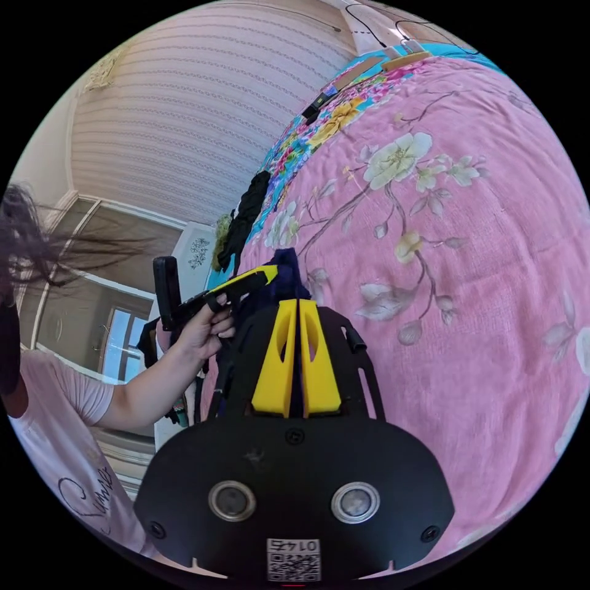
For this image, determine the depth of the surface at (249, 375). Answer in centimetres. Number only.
7

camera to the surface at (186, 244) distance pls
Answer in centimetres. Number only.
164

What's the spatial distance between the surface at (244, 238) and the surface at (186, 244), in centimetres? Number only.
142

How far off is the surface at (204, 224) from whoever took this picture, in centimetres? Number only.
183

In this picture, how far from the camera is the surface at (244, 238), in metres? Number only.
0.70

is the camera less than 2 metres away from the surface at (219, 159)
Yes.

